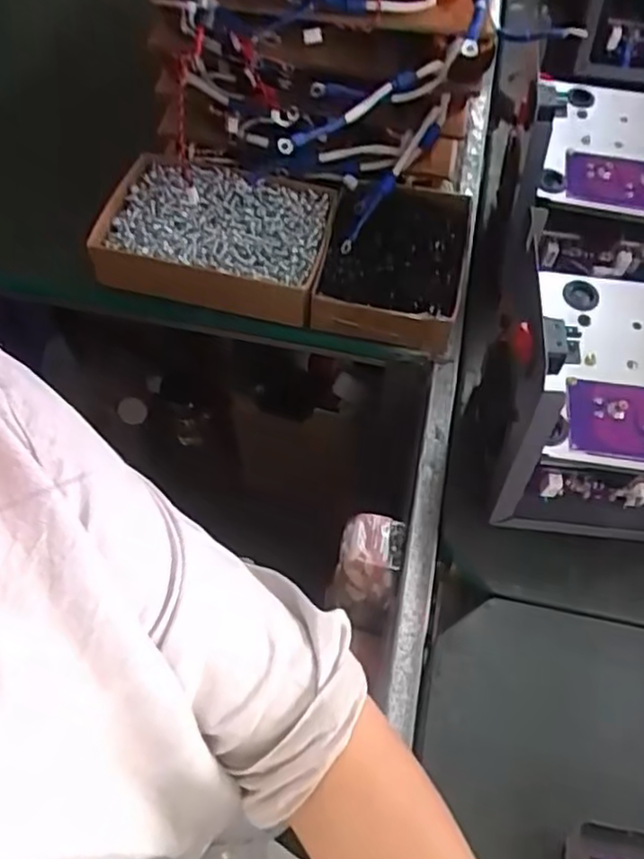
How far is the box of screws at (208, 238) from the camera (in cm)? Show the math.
Edges: (100, 213), (319, 261)
Physical size ≈ 22.1 cm
Size in pixels = √((319 − 100)² + (261 − 213)²) = 224 px
Focal length ≈ 690 px
Depth = focal length × physical size / size in pixels = 690 × 22.1 / 224 = 68.1 cm
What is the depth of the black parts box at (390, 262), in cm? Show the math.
Edges: (412, 188), (376, 341)
Physical size ≈ 15.3 cm
Size in pixels = √((412 − 376)² + (341 − 188)²) = 157 px
Depth = focal length × physical size / size in pixels = 690 × 15.3 / 157 = 67.2 cm
